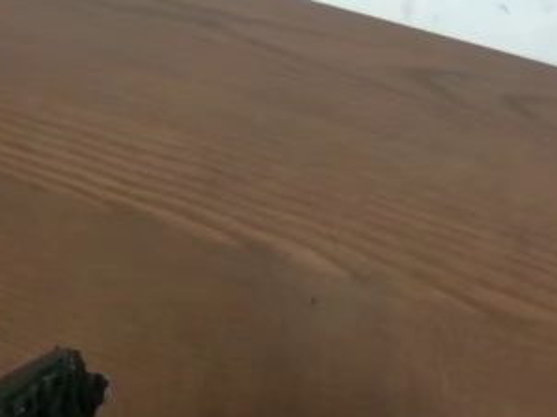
Please determine how far apart pixel x=230, y=220 and pixel x=36, y=278 are. [cm] Digits only. -> 9.7
Pixel x=127, y=32 vs pixel x=36, y=278, which is nearer the lens? -> pixel x=36, y=278
the depth at pixel x=205, y=179, in cm? Digits only. -> 36.6
Is pixel x=151, y=107 less than 20 centimetres from the camera? -> no
Which one is more in the foreground, pixel x=271, y=291 or pixel x=135, y=10? -> pixel x=271, y=291
Pixel x=205, y=179 is how far from pixel x=151, y=107, in cm? Digits only. -> 8.3
Quick sanity check: pixel x=230, y=220 more than 23 centimetres out from the camera? -> yes
